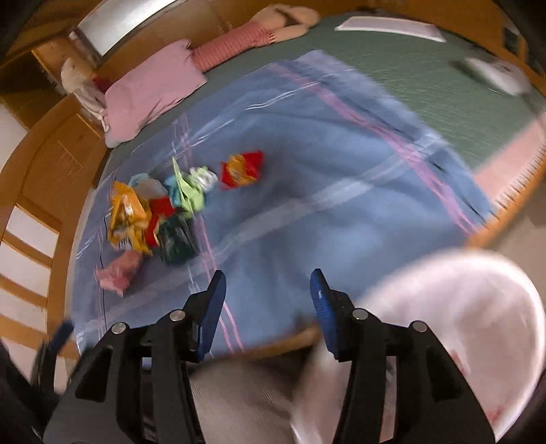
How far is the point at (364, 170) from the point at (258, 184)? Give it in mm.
160 mm
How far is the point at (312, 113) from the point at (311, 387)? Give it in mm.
415 mm
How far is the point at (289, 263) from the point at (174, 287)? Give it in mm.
187 mm
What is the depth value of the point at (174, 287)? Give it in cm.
29.3 cm
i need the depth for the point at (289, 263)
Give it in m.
0.243 m
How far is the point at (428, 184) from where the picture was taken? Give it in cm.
21.9 cm
